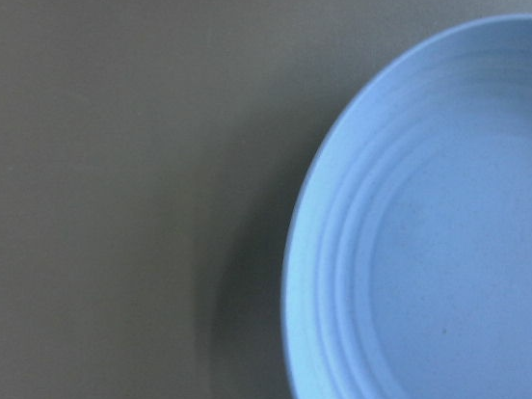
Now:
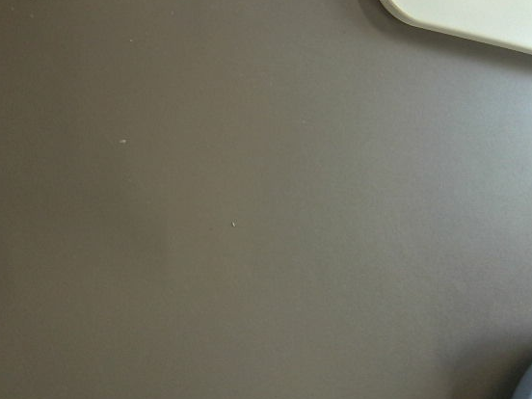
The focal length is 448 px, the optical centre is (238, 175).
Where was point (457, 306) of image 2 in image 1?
out of view
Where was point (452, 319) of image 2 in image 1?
out of view
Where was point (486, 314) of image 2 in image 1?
out of view
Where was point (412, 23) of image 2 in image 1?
out of view
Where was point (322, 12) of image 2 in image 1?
out of view
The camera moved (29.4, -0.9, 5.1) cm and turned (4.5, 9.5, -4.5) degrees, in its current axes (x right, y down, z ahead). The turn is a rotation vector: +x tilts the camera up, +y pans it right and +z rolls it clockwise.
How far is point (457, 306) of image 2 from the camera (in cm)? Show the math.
In image 1: out of view, so can't triangulate
Estimated depth ≈ 29.2 cm
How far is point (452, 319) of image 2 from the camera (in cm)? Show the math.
In image 1: out of view, so can't triangulate
Estimated depth ≈ 29.0 cm
